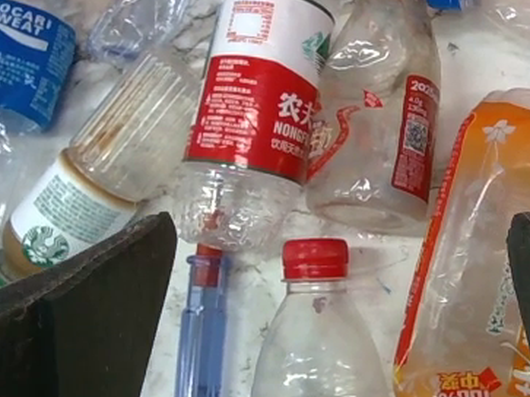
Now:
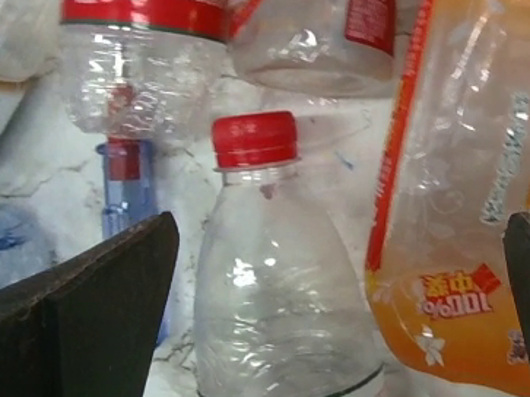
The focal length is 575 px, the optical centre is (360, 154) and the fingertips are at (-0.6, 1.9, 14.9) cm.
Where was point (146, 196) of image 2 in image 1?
[219, 302]
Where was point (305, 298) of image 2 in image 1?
out of view
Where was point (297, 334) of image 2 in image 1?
out of view
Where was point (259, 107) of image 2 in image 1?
[320, 235]
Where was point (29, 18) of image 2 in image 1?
[154, 155]
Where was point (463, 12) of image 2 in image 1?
[477, 172]
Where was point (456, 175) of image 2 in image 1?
[468, 292]
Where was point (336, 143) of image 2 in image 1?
[378, 271]
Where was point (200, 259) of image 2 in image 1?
[258, 361]
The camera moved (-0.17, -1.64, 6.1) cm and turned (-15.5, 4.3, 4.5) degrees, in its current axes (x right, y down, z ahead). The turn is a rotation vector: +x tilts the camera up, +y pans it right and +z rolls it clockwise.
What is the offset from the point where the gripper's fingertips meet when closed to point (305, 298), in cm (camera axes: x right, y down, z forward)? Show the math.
Same point in image 1: out of view, so can't triangulate
Depth by eye ≈ 20.9 cm
Right of the camera = (x − centre x) × depth / focal length = (305 − 360) × 20.9 / 575 = -2.0 cm
Down from the camera = (y − centre y) × depth / focal length = (298 − 154) × 20.9 / 575 = 5.2 cm
From the fingertips = (right, down, depth) − fingertips = (-2.0, 5.2, 20.9) − (-0.6, 1.9, 14.9) = (-1.4, 3.3, 6.0) cm
Would closing now pinch that exact spot? no
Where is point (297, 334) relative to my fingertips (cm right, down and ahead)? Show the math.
Same point in image 1: out of view, so can't triangulate
Depth by eye ≈ 20.5 cm
Right of the camera = (x − centre x) × depth / focal length = (297 − 360) × 20.5 / 575 = -2.2 cm
Down from the camera = (y − centre y) × depth / focal length = (334 − 154) × 20.5 / 575 = 6.4 cm
From the fingertips = (right, down, depth) − fingertips = (-2.2, 6.4, 20.5) − (-0.6, 1.9, 14.9) = (-1.6, 4.5, 5.6) cm
Would closing now pinch that exact spot? no
